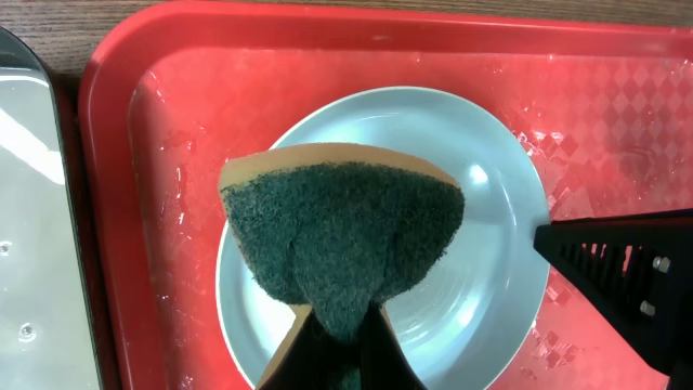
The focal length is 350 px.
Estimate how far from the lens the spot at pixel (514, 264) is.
~0.220 m

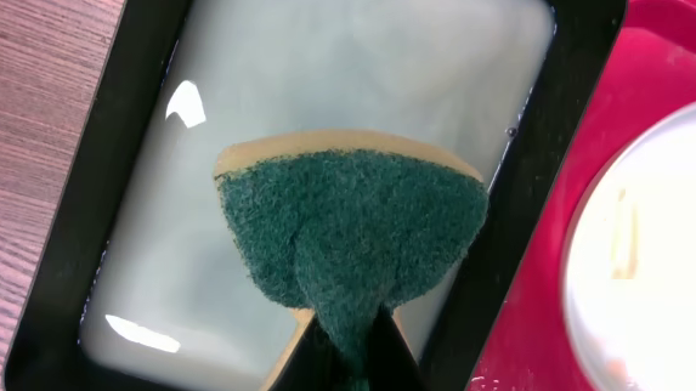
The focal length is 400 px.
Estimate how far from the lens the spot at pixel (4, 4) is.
~0.180 m

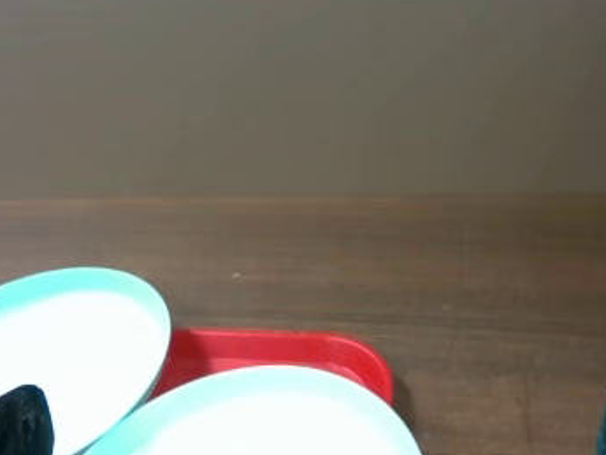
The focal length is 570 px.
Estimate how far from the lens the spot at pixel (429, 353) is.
~0.386 m

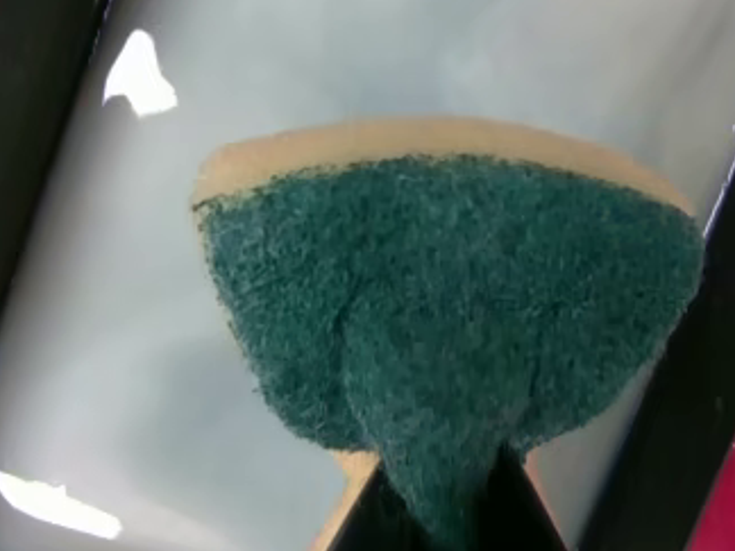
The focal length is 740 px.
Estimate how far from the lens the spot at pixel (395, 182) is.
~0.075 m

